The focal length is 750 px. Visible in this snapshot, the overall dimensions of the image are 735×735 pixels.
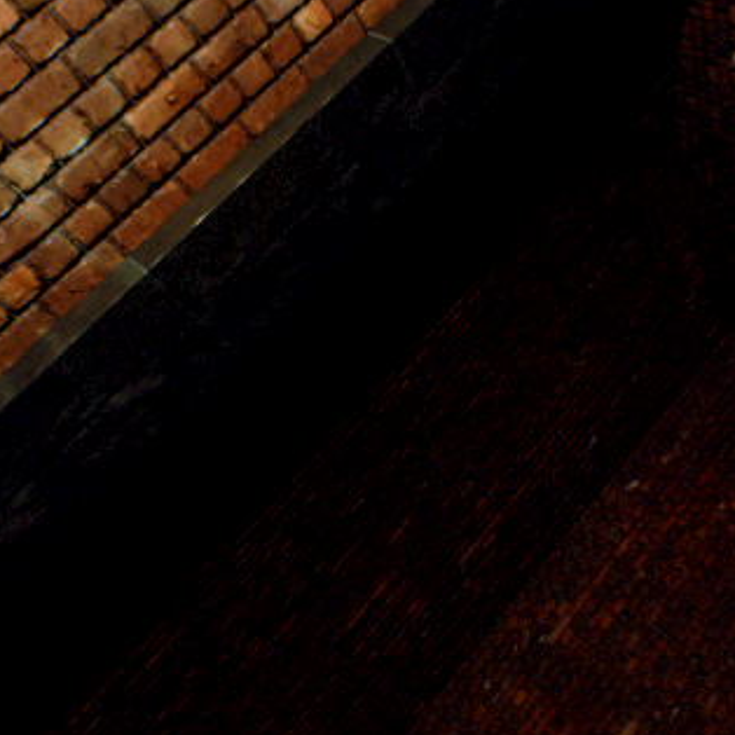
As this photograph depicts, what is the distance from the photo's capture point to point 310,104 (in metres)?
2.88

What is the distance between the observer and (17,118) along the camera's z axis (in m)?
2.53

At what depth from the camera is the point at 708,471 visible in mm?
6286

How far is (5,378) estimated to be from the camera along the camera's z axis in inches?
108

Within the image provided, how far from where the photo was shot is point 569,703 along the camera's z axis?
19.2 ft

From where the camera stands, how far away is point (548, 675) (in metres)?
6.03

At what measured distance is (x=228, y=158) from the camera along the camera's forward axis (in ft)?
9.45

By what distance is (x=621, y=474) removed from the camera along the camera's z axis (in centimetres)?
664

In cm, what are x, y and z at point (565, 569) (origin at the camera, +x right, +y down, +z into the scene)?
(179, 180, 642)

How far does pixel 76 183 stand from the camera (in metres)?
2.67
